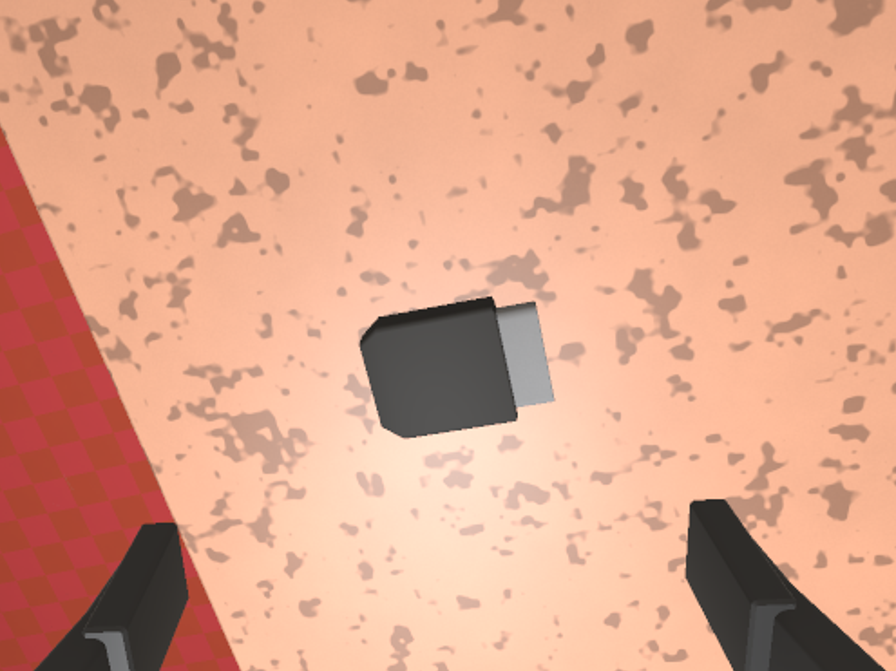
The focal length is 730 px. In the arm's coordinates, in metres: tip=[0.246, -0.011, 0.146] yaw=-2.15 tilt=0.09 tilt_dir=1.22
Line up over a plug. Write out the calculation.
Plug: pixel (455, 366)
Spot straight below the gripper: (451, 337)
Error right in the picture ≈ 0.001 m
Error up in the picture ≈ -0.009 m
Picture right, in the arm's axes = (cos(yaw), sin(yaw)) = (cos(-2.15), sin(-2.15)) = (-0.547, -0.837)
Picture up, in the arm's axes = (-sin(yaw), cos(yaw)) = (0.837, -0.547)
Move = error right × picture right + error up × picture up = 0.001 × (-0.547, -0.837) + (-0.009) × (0.837, -0.547) = (-0.008, 0.004) m
Target = tip + move = (0.246, -0.011) + (-0.008, 0.004) = (0.238, -0.007) m
Distance to move = √((-0.008)² + 0.004²) = 0.009 m
Lined up already (within 0.02 m)? 0.009 < 0.02, so yes
